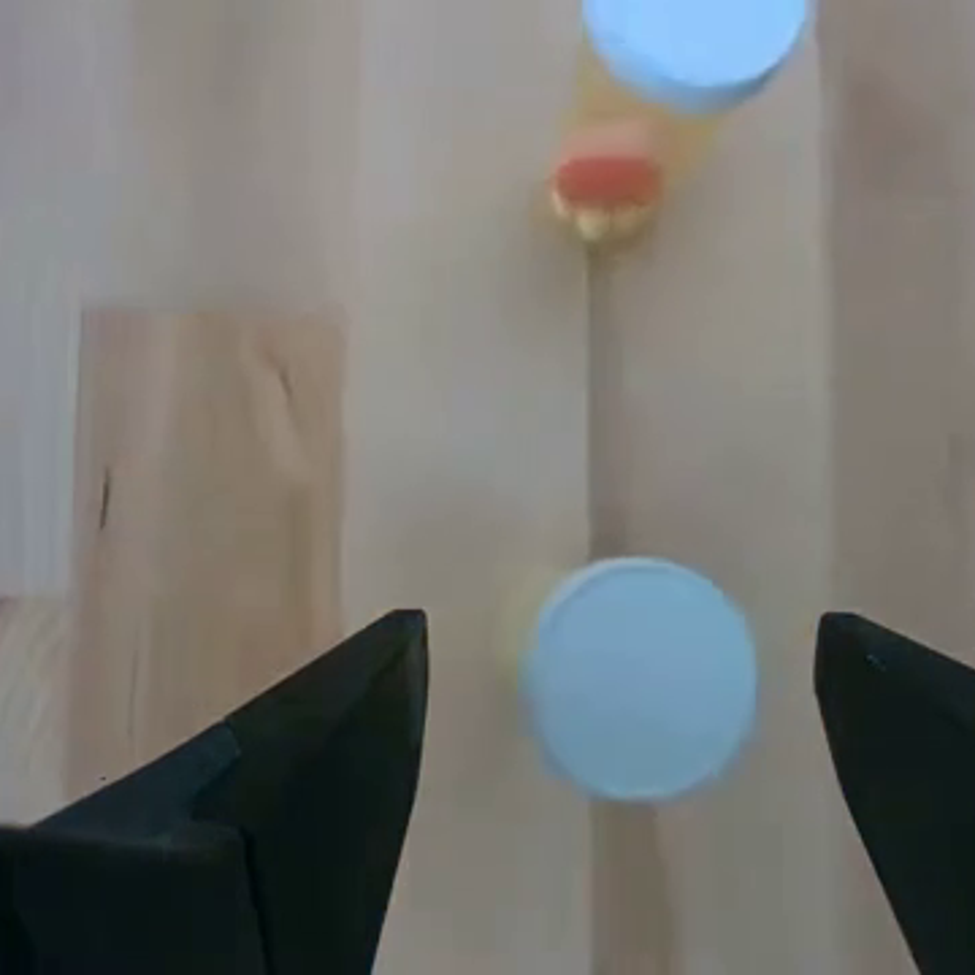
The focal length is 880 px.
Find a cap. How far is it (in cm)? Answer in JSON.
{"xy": [637, 662], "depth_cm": 9.2}
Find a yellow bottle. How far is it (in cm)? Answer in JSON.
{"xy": [681, 55], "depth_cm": 9.9}
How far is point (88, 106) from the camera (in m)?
0.144
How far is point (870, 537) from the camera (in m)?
0.161
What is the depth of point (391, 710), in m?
0.088
